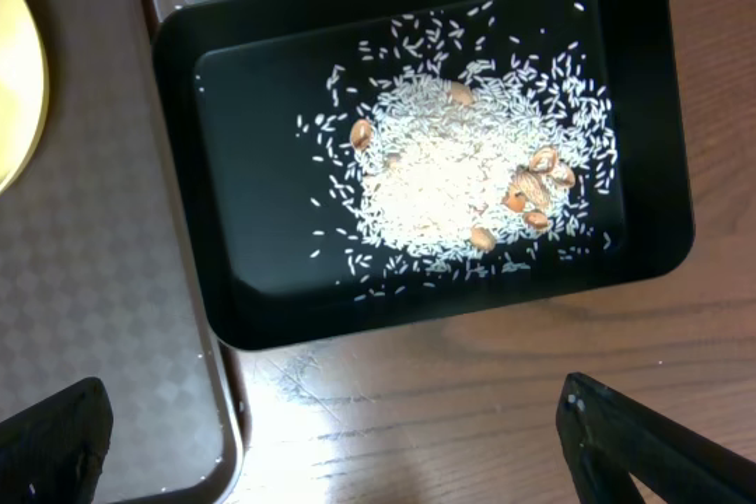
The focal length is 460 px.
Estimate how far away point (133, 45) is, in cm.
27.3
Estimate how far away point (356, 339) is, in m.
0.292
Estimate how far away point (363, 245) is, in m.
0.283
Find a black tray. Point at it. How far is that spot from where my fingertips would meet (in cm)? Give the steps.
Where the fingertips would meet: pixel (323, 416), depth ≈ 9.5 cm
Black tray: pixel (182, 184), depth ≈ 25.6 cm
Forward = object depth - fingertip depth = 25.6 - 9.5 = 16.1 cm
Right of the fingertips ≈ -8.0 cm
Down from the fingertips ≈ -7.2 cm
Straight-line distance = √(forward² + right² + down²) = √(16.1² + (-8.0)² + (-7.2)²) = 19.4 cm
